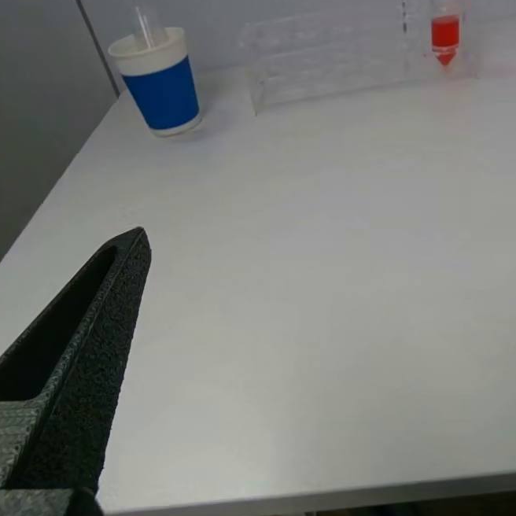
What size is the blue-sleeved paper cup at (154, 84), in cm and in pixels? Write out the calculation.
Actual size ≈ 9.3 cm
Edge pixels: (147, 46), (165, 135)
Size in the image = √((165 − 147)² + (135 − 46)²) = 91 px
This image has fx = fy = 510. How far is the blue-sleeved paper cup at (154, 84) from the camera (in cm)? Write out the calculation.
Depth = focal length × actual size ÷ size in the image = 510 × 9.3 ÷ 91 = 52.1 cm
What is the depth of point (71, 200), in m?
0.479
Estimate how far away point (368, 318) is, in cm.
30.1
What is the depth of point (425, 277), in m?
0.318
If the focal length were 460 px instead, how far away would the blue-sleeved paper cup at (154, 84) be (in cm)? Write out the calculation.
Depth = focal length × actual size ÷ size in the image = 460 × 9.3 ÷ 91 = 47.0 cm
